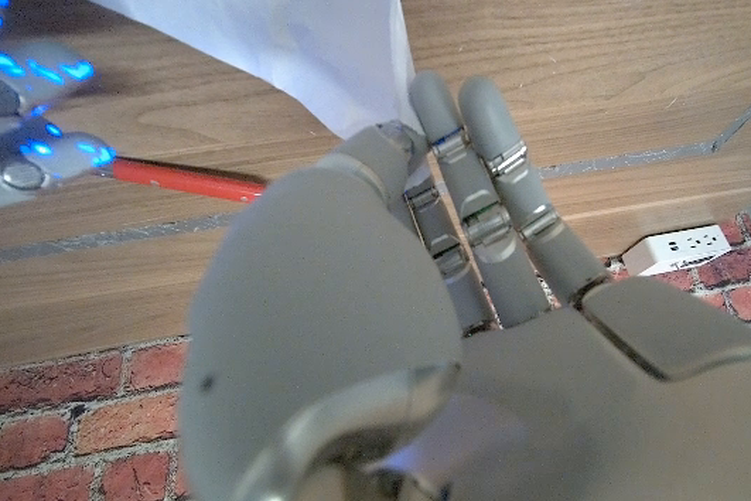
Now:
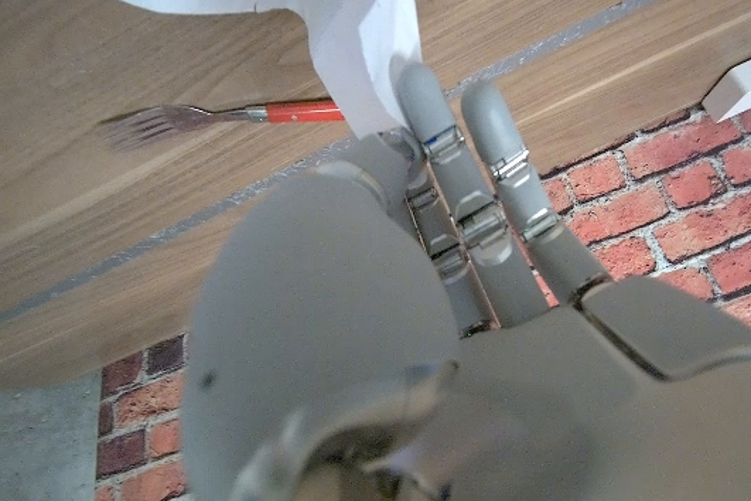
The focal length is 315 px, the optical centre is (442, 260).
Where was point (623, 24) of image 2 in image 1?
[557, 183]
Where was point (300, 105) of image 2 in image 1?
[164, 170]
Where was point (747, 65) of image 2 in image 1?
[659, 238]
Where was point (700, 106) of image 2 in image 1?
[620, 259]
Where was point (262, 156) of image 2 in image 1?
[109, 208]
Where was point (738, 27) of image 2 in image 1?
[655, 209]
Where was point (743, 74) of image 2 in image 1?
[655, 244]
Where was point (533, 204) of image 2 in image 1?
moved
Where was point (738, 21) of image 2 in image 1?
[655, 205]
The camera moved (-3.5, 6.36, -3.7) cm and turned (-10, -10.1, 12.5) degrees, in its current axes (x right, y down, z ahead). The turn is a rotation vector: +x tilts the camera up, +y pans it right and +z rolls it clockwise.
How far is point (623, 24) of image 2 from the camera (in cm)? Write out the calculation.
Match in image 1: (557, 183)
Lens distortion: small, but non-square pixels can throw off triangulation
Depth by eye ≈ 32.6 cm
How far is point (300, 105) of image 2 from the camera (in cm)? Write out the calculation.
Match in image 1: (164, 170)
Lens distortion: small, but non-square pixels can throw off triangulation
Depth by eye ≈ 26.3 cm
